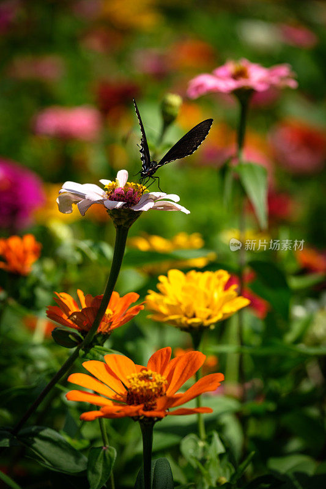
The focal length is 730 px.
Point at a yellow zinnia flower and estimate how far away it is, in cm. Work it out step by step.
Position in the image: (194, 299)
Edges: (145, 302), (247, 299)
Apparent size = √((247 − 145)² + (302 − 299)²) = 102 px
Physical size ≈ 5.6 cm
Distance = focal length × physical size / apparent size = 730 × 5.6 / 102 = 40.1 cm
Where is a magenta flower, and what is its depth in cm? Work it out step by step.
Position in the image: (242, 79)
Edges: (189, 84), (293, 74)
Apparent size = √((293 − 189)² + (84 − 74)²) = 104 px
Physical size ≈ 7.4 cm
Distance = focal length × physical size / apparent size = 730 × 7.4 / 104 = 51.9 cm
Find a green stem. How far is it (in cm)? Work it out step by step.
Position in the image: (242, 225)
Edges: (242, 98), (244, 396)
Apparent size = √((244 − 242)² + (396 − 98)²) = 298 px
Physical size ≈ 20.7 cm
Distance = focal length × physical size / apparent size = 730 × 20.7 / 298 = 50.7 cm
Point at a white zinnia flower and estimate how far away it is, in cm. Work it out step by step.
Position in the image: (114, 197)
Edges: (59, 194), (179, 199)
Apparent size = √((179 − 59)² + (199 − 194)²) = 120 px
Physical size ≈ 5.8 cm
Distance = focal length × physical size / apparent size = 730 × 5.8 / 120 = 35.3 cm
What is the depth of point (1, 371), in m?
0.51
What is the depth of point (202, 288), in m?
0.41
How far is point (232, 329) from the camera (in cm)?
62.1
